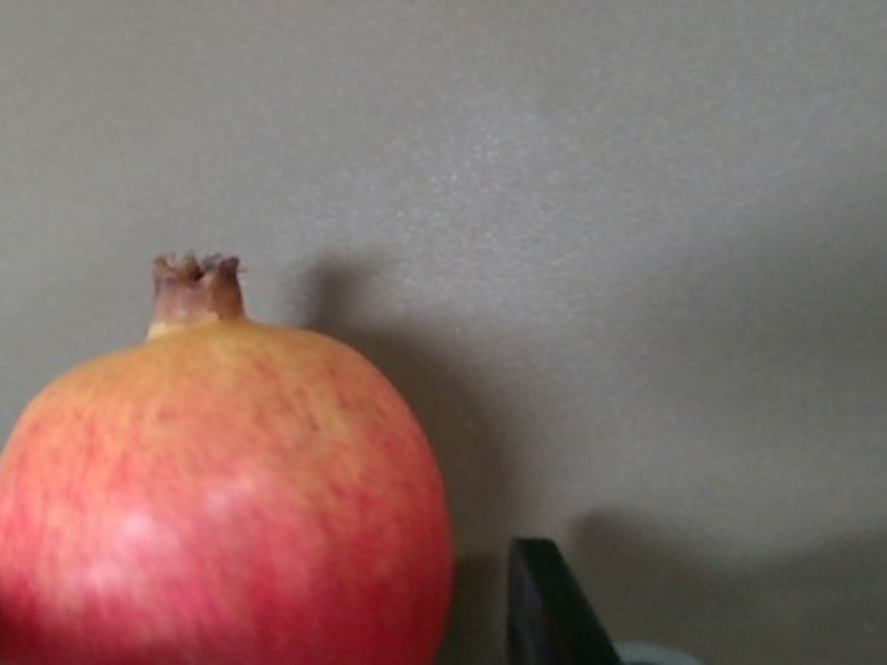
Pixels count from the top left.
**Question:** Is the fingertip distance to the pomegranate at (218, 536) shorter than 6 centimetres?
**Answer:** Yes.

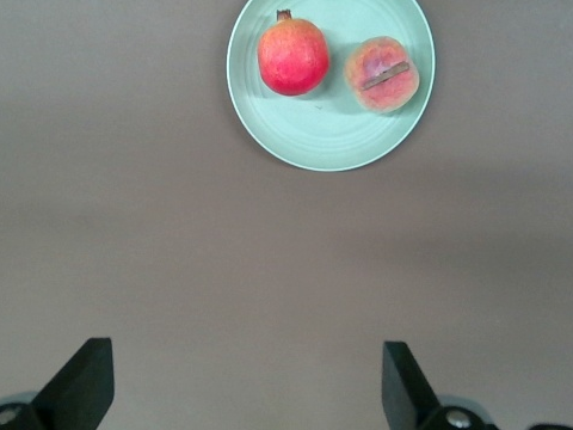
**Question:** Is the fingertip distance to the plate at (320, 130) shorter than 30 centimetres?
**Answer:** No.

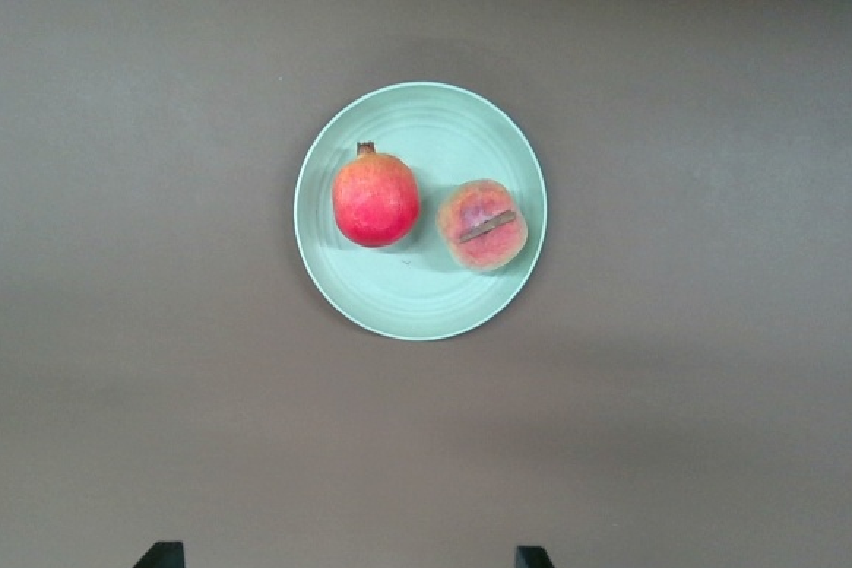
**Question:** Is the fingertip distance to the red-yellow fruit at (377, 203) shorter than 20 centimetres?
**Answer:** No.

